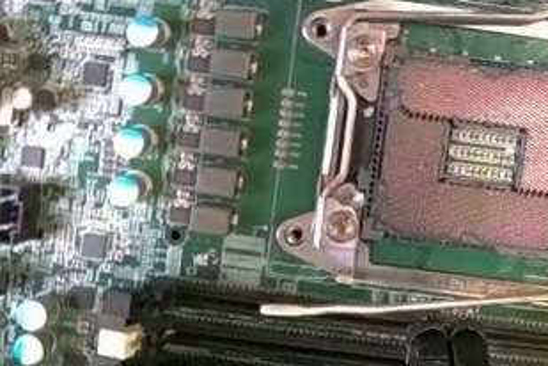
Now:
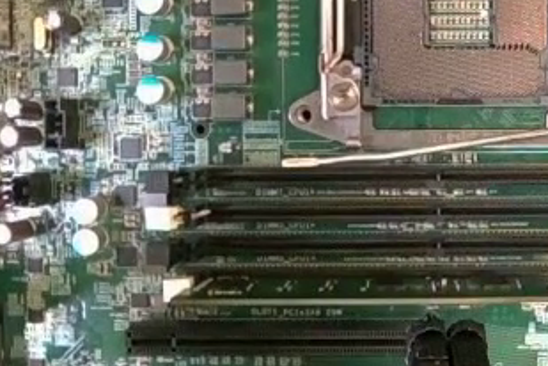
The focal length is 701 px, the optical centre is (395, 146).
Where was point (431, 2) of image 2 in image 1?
[453, 131]
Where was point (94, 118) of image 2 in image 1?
[58, 206]
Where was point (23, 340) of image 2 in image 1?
out of view
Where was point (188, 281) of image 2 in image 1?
out of view
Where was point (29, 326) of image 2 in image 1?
out of view
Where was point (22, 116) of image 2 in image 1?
out of view
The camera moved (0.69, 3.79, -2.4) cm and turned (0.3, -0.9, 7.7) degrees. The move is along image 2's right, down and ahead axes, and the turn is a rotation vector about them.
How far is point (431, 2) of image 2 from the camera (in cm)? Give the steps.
Same point in image 1: (453, 131)
Lens distortion: small
Corrected for the turn = (453, 131) rotated by (-0.3, 0.9, -7.7) degrees = (462, 126)
Disparity in y = 126 − 2 = 124 px
Pixels from centre = 126 − 146 = -20 px
Depth = (focal length × move down − pixels from centre × move ahead) ÷ disparity = (701 × 3.79 − (-20) × (-2.4)) ÷ 124 = (2656.79 − 48) ÷ 124 = 2608.79 ÷ 124 = 21.0 cm
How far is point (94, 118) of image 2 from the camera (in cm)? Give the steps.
Same point in image 1: (58, 206)
Lens distortion: small
Corrected for the turn = (58, 206) rotated by (-0.3, 0.9, -7.7) degrees = (82, 253)
Disparity in y = 253 − 118 = 135 px
Pixels from centre = 253 − 146 = 107 px
Depth = (focal length × move down − pixels from centre × move ahead) ÷ disparity = (701 × 3.79 − 107 × (-2.4)) ÷ 135 = (2656.79 − (-256.8)) ÷ 135 = 2913.59 ÷ 135 = 21.6 cm
